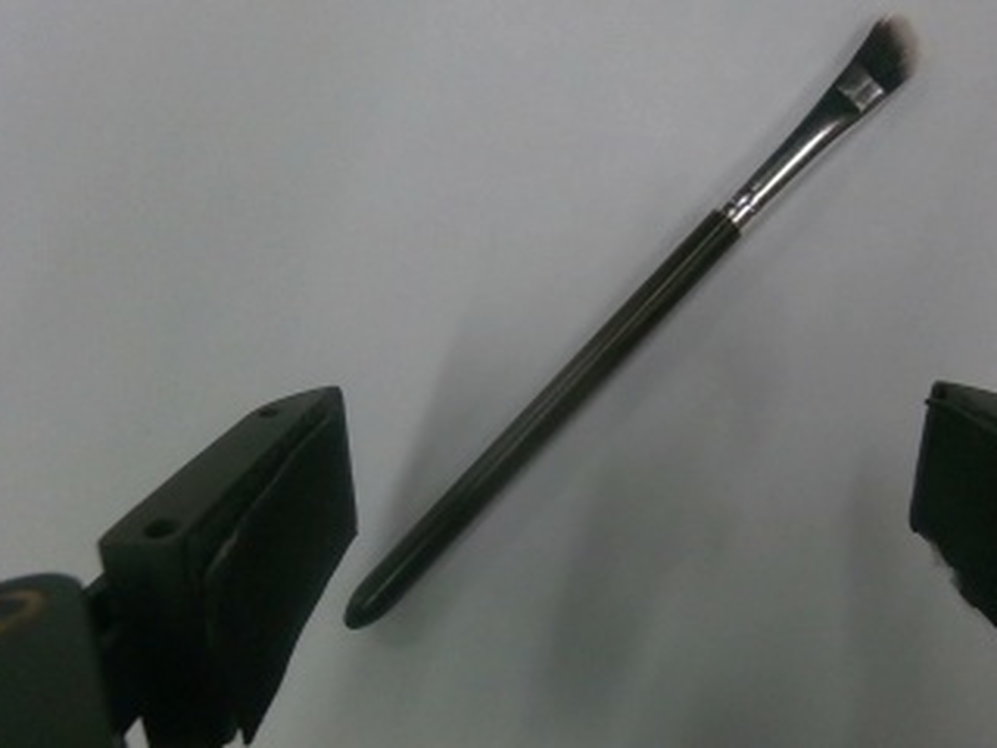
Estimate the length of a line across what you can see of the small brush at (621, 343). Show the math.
Physical size: about 15.4 cm
Edges: (359, 627), (900, 41)
Size in the image = sqrt((900 - 359)^2 + (627 - 41)^2) = 798 px
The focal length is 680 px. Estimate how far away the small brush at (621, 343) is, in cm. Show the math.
Depth = focal length * physical size / size in the image = 680 * 15.4 / 798 = 13.1 cm
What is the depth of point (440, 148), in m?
0.133
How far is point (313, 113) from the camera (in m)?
0.134
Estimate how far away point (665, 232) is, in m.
0.132
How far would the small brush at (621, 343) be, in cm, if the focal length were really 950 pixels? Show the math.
Depth = focal length * physical size / size in the image = 950 * 15.4 / 798 = 18.3 cm
